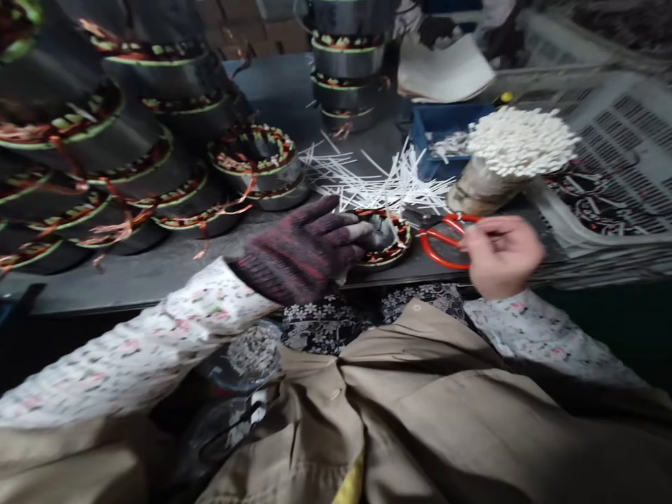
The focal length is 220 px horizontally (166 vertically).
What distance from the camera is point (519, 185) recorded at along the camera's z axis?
0.266 m

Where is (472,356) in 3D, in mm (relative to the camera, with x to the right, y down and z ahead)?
(203, 206, 311)

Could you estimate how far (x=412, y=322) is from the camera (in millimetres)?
407

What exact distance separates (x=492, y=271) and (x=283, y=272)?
19.3 centimetres

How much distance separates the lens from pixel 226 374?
0.787 metres

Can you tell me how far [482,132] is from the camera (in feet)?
0.780

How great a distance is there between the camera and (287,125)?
54.5cm

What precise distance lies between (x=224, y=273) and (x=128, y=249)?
0.331 metres

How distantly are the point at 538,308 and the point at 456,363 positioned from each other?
159mm

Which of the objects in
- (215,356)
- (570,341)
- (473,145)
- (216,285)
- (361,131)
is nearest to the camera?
(216,285)

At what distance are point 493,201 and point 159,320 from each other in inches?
16.18

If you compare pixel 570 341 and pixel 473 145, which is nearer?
pixel 570 341

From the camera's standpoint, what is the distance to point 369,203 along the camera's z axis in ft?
1.223

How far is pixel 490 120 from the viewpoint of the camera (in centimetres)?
23.6

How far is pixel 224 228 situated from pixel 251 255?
214 mm

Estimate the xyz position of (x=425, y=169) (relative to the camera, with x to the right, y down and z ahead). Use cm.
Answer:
(15.2, -18.6, 36.2)

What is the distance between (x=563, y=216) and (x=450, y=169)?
0.202 metres

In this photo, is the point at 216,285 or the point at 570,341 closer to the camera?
the point at 216,285

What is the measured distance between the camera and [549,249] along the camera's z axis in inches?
11.88

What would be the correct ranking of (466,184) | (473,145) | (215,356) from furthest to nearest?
1. (215,356)
2. (466,184)
3. (473,145)

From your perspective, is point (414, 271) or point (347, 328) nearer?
point (414, 271)

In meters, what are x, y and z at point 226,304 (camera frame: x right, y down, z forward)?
(-0.085, 0.055, 0.178)

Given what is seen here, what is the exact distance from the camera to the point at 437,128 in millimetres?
440
